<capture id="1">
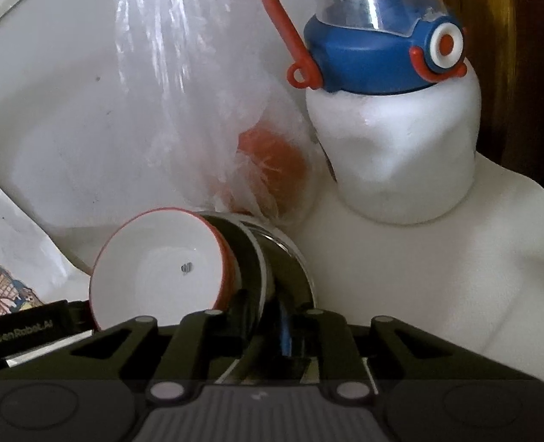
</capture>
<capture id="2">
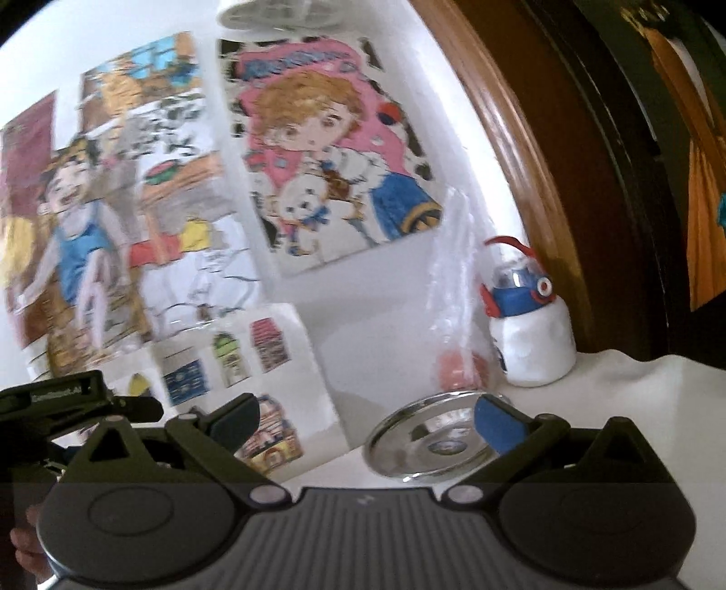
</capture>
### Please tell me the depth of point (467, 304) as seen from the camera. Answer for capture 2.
369 mm.

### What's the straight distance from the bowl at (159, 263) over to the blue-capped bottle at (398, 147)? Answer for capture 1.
141 mm.

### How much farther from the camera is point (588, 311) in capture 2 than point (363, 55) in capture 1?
277 mm.

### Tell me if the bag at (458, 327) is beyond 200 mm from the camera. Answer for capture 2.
Yes.

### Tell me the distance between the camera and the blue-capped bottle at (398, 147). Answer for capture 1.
152 mm.

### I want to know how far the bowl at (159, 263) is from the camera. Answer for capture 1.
163 mm.

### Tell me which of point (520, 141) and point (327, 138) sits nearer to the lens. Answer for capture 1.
Point (327, 138).

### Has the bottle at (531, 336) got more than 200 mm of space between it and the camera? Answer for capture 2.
Yes.

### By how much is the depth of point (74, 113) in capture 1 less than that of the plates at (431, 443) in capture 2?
178 mm.

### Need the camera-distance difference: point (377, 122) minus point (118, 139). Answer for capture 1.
-61 mm.

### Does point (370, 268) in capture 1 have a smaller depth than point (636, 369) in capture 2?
Yes.

